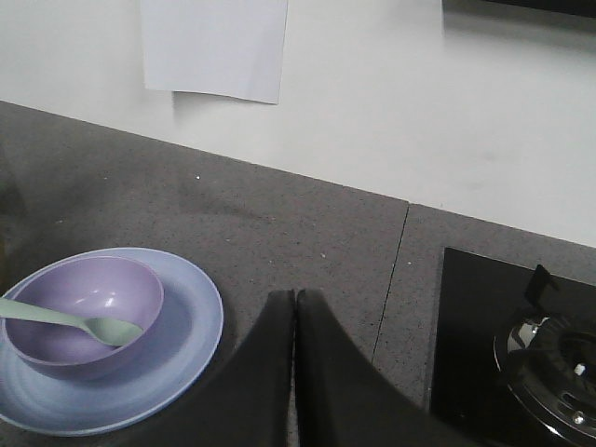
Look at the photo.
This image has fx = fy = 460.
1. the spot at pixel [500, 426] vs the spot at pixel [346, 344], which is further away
The spot at pixel [500, 426]
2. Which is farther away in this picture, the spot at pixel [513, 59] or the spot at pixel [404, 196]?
The spot at pixel [404, 196]
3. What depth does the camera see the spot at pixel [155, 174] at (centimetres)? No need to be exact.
72 centimetres
